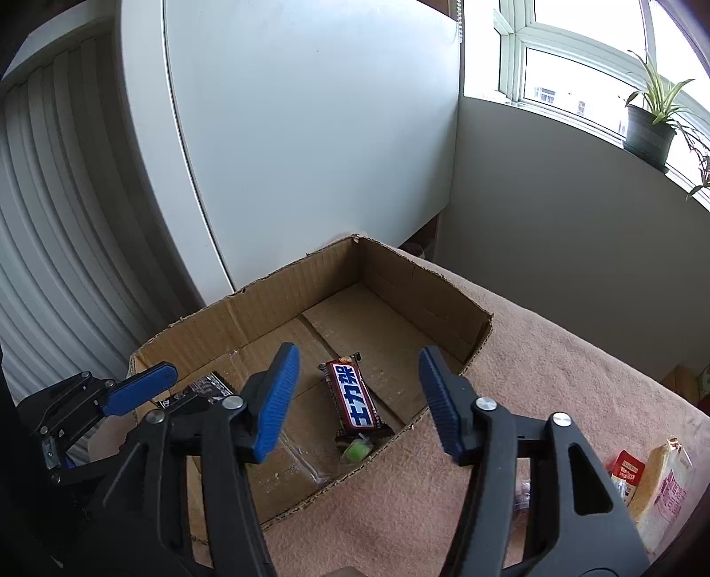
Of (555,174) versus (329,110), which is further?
(555,174)

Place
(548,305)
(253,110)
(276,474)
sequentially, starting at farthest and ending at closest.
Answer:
1. (548,305)
2. (253,110)
3. (276,474)

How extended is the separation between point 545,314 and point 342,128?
0.730m

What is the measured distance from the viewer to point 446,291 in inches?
8.54

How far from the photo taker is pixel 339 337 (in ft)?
0.819

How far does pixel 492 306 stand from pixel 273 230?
0.262 metres

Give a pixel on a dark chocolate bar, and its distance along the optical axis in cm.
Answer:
(352, 397), 18.5 cm

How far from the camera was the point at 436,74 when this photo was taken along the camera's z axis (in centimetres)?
41.5

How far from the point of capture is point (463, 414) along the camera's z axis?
0.070 m

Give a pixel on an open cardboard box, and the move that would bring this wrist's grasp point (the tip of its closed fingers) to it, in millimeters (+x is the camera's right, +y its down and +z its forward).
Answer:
[426,284], offset (60, -33, 104)

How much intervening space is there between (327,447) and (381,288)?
0.539 feet

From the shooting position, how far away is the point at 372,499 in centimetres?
14.4

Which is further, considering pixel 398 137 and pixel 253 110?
pixel 398 137

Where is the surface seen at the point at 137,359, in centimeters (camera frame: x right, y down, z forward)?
(-18.2, 6.6, 16.6)

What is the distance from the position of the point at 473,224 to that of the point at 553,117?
1.228 ft

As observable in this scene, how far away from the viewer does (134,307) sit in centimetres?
29.8

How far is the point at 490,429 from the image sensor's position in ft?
0.206

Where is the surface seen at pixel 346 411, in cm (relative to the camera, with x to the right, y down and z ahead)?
(-0.7, 9.3, 17.8)

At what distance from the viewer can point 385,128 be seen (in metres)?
0.381
